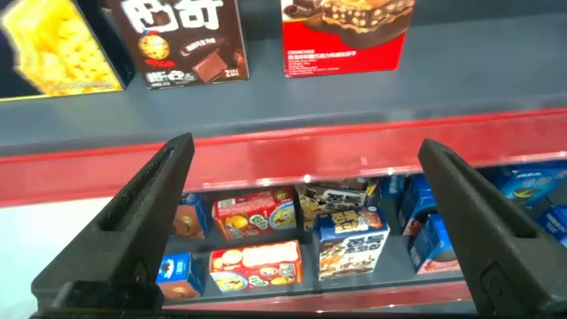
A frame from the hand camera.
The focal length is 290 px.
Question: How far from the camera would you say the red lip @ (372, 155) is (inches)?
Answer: 8.9 inches.

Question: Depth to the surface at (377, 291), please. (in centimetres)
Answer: 51.1 centimetres.

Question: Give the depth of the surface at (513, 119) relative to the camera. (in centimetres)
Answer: 21.6 centimetres.

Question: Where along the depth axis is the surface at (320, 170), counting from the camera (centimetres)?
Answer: 23.0 centimetres.

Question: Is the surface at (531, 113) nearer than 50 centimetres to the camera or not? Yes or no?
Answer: Yes.

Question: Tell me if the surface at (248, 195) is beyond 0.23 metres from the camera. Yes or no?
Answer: Yes.

